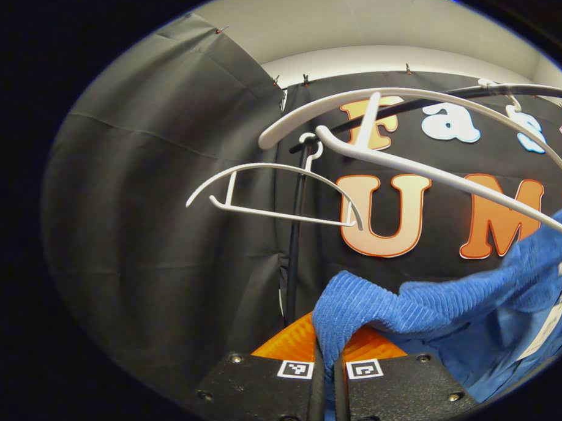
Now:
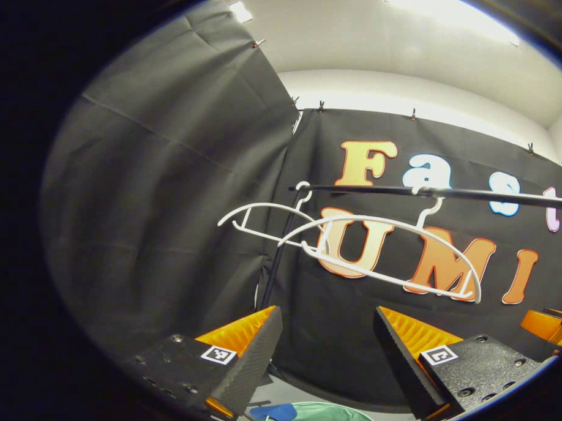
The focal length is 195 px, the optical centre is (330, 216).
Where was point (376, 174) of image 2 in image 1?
[390, 128]
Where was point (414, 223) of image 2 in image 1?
[452, 175]
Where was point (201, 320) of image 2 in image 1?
[224, 344]
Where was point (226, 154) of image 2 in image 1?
[206, 138]
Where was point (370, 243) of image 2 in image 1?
[407, 207]
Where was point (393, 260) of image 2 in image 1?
[439, 223]
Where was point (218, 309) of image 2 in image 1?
[240, 327]
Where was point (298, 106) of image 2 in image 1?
[280, 84]
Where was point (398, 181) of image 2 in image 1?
[417, 131]
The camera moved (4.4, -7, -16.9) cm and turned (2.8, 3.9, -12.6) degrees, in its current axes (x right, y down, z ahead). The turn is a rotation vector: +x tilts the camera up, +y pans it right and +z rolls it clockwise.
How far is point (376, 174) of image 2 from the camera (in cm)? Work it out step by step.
Match in image 1: (390, 128)
Lens distortion: too large to triangulate
Depth ~ 83.8 cm
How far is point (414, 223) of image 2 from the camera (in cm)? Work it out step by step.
Match in image 1: (452, 175)
Lens distortion: too large to triangulate
Depth ~ 74.7 cm
